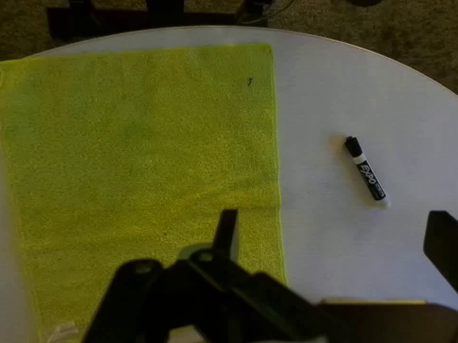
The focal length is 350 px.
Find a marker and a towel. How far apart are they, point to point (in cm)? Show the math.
Marker: at (367, 171), depth: about 49.6 cm
Towel: at (141, 142), depth: about 42.4 cm
Difference in the image plane: about 29.5 cm
Depth difference = 49.6 - 42.4 = 7.2 cm
Straight-line distance = sqrt(difference in the image plane^2 + depth difference^2) = sqrt(29.5^2 + 7.2^2) = 30.4 cm
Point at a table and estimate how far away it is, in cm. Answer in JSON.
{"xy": [333, 86], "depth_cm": 47.0}
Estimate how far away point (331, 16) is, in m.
1.140
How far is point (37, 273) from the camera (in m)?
0.421
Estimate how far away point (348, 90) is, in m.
0.476
